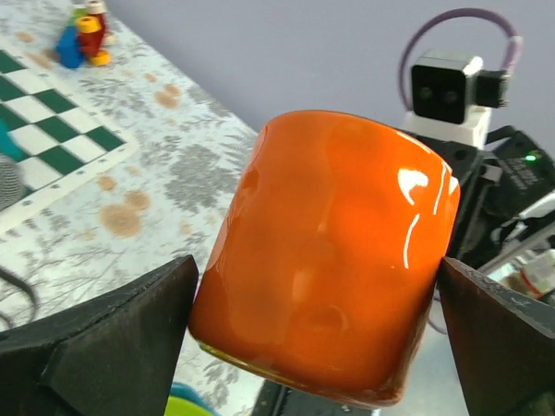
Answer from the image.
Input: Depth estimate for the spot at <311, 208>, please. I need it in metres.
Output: 0.122 metres.
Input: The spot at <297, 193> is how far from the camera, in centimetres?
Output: 12.5 centimetres.
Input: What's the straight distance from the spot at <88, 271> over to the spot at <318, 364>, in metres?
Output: 0.360 metres.
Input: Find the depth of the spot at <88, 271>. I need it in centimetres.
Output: 41.4 centimetres.
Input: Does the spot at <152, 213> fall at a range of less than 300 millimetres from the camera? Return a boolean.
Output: False
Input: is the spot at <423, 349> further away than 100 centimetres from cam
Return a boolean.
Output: False
